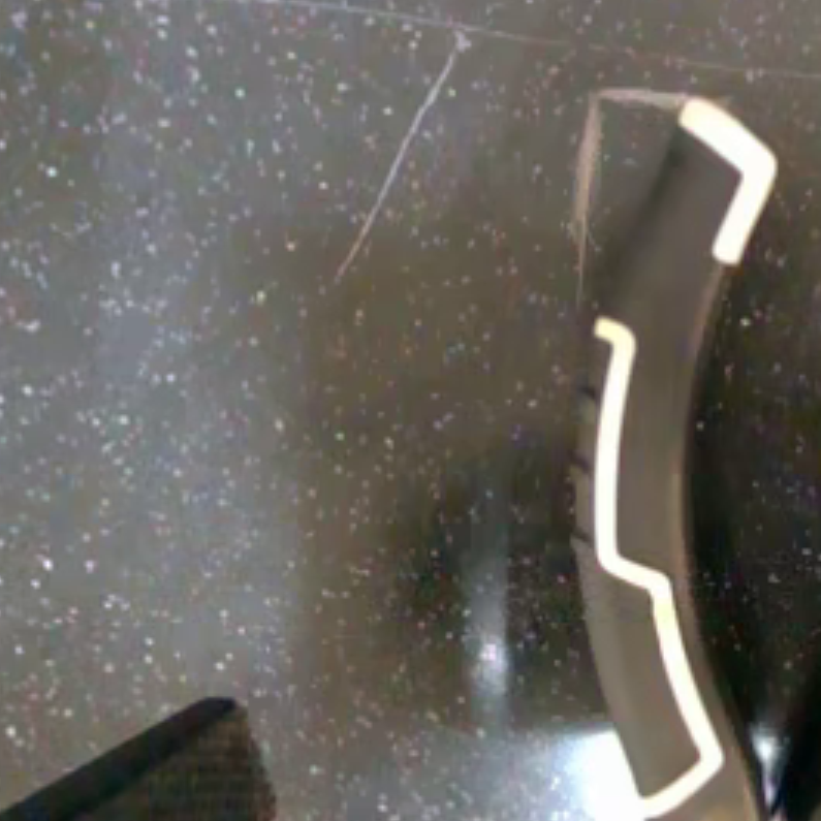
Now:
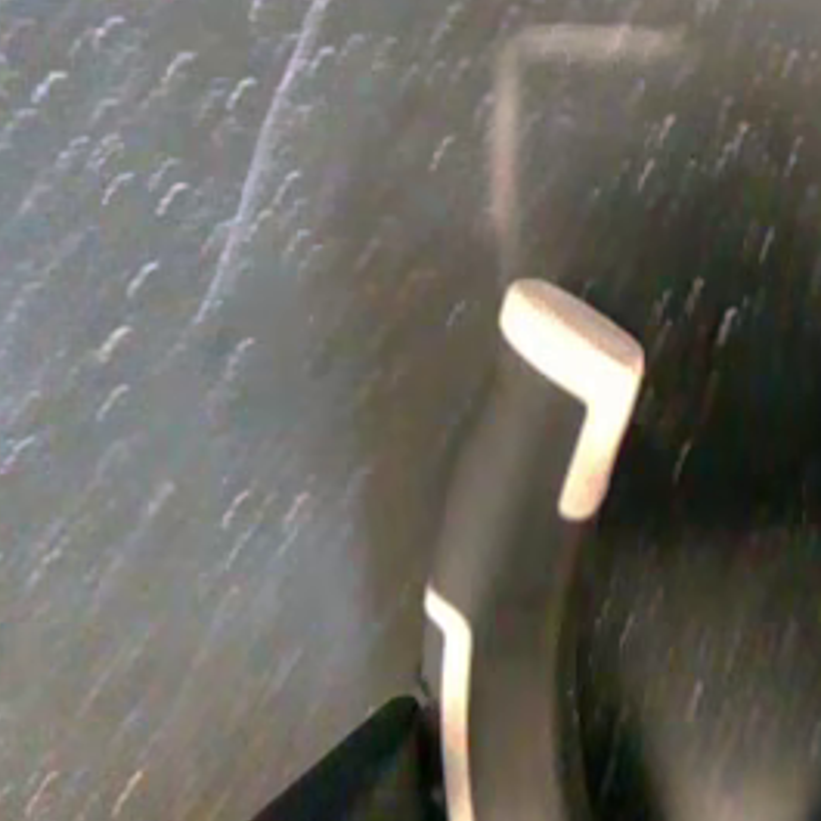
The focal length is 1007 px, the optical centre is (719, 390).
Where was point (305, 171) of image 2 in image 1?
[424, 182]
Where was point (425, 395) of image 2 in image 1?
[499, 365]
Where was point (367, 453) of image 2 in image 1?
[447, 409]
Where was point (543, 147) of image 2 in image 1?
[612, 180]
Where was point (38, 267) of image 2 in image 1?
[204, 239]
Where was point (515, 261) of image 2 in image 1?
[581, 265]
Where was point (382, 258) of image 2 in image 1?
[477, 255]
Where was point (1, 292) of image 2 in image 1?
[171, 255]
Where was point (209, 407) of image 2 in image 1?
[325, 361]
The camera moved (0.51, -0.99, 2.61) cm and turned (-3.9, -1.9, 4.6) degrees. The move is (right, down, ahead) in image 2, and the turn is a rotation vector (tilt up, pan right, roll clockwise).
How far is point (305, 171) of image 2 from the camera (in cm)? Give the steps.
Match in image 1: (424, 182)
Lens distortion: small
Corrected for the turn = (424, 182) rotated by (3.9, 1.9, -4.6) degrees = (437, 135)
Parallax in x = 437 - 305 = 132 px
Pixels from centre = 437 - 719 = -282 px
Depth = (focal length * move right - pixels from centre * move ahead) / parallax = (1007 * 0.51 - (-282) * 2.61) / 132 = (513.57 - (-736.02)) / 132 = 1249.59 / 132 = 9.5 cm
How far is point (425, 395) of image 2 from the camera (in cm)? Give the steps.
Match in image 1: (499, 365)
Lens distortion: small
Corrected for the turn = (499, 365) rotated by (3.9, 1.9, -4.6) degrees = (529, 313)
Parallax in x = 529 - 425 = 104 px
Pixels from centre = 529 - 719 = -190 px
Depth = (focal length * move right - pixels from centre * move ahead) / parallax = (1007 * 0.51 - (-190) * 2.61) / 104 = (513.57 - (-495.9)) / 104 = 1009.47 / 104 = 9.7 cm
